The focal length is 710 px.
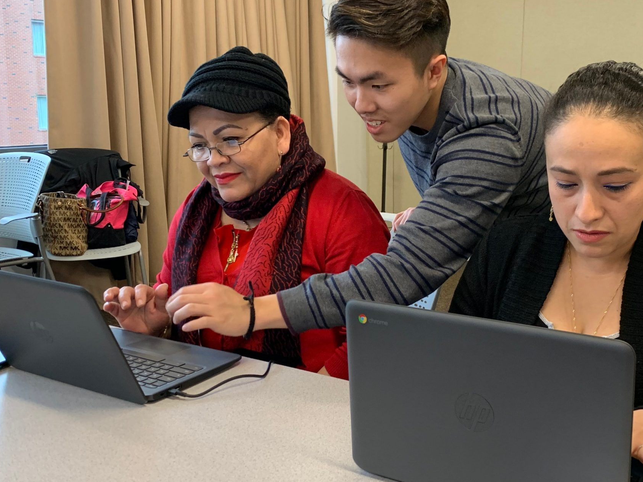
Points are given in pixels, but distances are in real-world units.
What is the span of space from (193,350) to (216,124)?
460 mm

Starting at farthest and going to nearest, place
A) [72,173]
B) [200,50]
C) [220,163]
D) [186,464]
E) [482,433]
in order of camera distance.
1. [200,50]
2. [72,173]
3. [220,163]
4. [186,464]
5. [482,433]

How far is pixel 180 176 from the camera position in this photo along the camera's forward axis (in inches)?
168

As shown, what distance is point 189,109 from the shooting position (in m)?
1.48

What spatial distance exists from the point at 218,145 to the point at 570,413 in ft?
3.20

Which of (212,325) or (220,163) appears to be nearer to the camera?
(212,325)

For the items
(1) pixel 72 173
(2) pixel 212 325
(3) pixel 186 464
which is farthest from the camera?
(1) pixel 72 173

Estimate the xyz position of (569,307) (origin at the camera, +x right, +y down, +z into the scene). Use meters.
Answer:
(0.42, 0.11, 1.16)

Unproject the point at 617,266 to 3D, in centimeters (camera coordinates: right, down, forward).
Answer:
(49, 4, 114)

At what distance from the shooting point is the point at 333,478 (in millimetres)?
922

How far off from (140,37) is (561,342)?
366 cm

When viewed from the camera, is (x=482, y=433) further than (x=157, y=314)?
No

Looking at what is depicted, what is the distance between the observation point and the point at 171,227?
1.72 m

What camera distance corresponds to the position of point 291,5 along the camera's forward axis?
492cm

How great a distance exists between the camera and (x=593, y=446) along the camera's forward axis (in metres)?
0.73

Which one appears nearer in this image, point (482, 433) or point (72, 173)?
point (482, 433)

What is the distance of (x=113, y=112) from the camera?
3.93 meters

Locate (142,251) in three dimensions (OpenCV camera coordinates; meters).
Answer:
(-1.00, 0.06, 4.04)

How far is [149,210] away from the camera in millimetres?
4109

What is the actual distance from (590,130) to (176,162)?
344cm

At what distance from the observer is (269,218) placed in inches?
60.2

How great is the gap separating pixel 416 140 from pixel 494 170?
247 mm

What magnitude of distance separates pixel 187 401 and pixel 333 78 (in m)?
4.29
